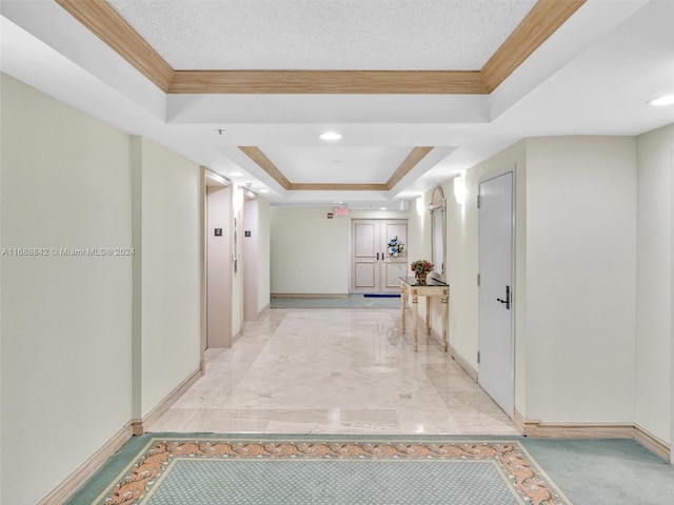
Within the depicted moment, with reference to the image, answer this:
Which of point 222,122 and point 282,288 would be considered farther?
point 282,288

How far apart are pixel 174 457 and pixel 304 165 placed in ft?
14.1

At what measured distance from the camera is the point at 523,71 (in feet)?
7.36

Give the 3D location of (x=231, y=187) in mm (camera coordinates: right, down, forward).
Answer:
(-1482, -907, 5824)

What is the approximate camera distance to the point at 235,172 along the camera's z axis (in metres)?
5.07

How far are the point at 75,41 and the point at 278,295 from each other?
31.2 feet

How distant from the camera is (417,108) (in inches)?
110

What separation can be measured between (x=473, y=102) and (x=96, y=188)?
2576mm

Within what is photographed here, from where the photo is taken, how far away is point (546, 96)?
2277mm

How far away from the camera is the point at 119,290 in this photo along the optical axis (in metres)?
3.07

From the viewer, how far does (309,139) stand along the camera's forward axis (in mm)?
3262

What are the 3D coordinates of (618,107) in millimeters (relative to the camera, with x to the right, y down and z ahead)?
(1683, -865, 2486)

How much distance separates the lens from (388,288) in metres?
12.0

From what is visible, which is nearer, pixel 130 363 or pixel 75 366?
pixel 75 366

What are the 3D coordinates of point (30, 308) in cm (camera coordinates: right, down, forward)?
(-160, 29, 217)

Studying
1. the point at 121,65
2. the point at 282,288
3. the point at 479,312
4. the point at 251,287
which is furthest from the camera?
the point at 282,288

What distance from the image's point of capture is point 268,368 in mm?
4949

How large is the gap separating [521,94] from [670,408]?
2.43m

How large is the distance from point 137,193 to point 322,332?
14.0ft

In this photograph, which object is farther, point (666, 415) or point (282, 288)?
point (282, 288)

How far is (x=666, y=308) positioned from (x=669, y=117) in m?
1.31

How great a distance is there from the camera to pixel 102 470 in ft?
9.00

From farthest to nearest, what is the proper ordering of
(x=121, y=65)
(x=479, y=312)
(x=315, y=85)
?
1. (x=479, y=312)
2. (x=315, y=85)
3. (x=121, y=65)
